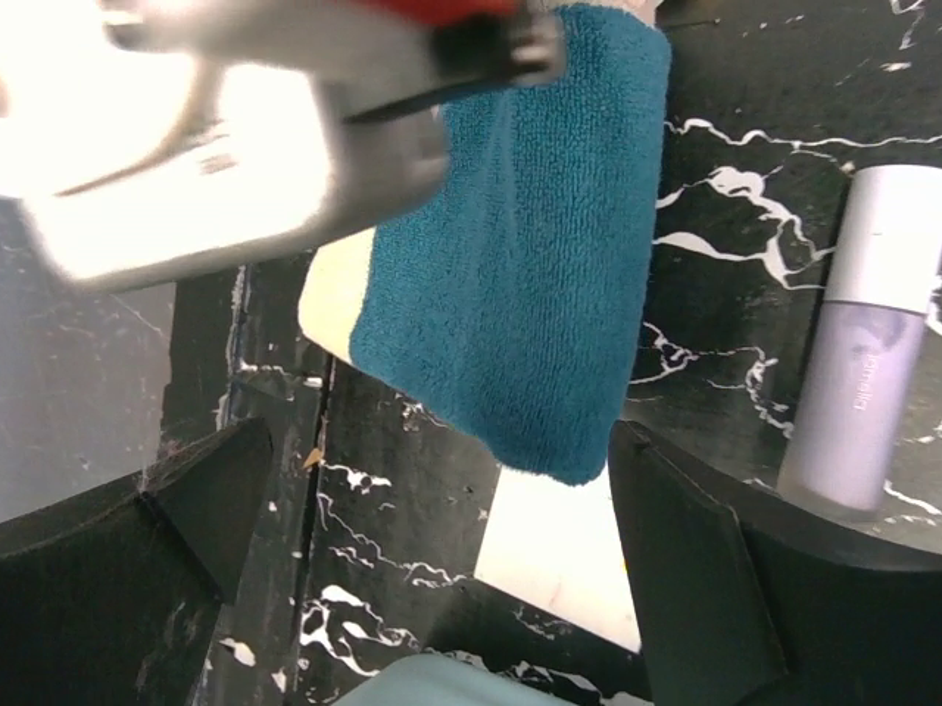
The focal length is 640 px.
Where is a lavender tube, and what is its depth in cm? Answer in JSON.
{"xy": [873, 339], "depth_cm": 20.4}
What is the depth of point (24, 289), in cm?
46.8
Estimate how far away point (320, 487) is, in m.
0.340
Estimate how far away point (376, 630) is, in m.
0.324
